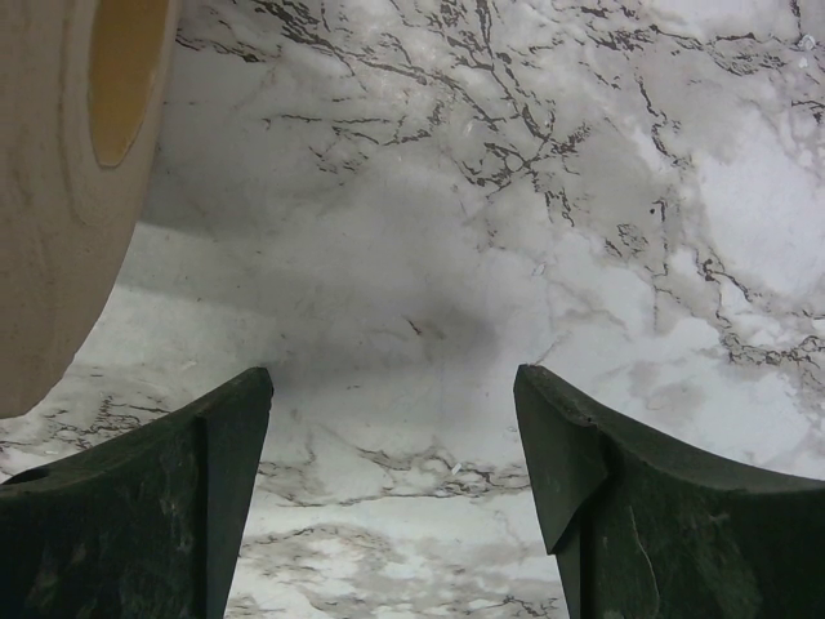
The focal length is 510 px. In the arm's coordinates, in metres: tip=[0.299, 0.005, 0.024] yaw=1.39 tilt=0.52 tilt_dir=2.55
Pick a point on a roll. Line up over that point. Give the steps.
Roll: pixel (84, 61)
Where the gripper would land: (384, 354)
Gap right in the image ~ -0.044 m
Gap up in the image ~ 0.079 m
Image right, in the arm's axes = (cos(yaw), sin(yaw)) = (cos(1.39), sin(1.39)) = (0.180, 0.984)
Image up, in the arm's axes = (-sin(yaw), cos(yaw)) = (-0.984, 0.180)
Move = gap right * image right + gap up * image up = -0.044 * (0.180, 0.984) + 0.079 * (-0.984, 0.180) = (-0.086, -0.029) m
Target = tip + move = (0.299, 0.005) + (-0.086, -0.029) = (0.213, -0.024) m
Distance to move = sqrt((-0.086)**2 + (-0.029)**2) = 0.091 m
Lined up before moving (within 0.02 m)? 0.091 >= 0.02, so no
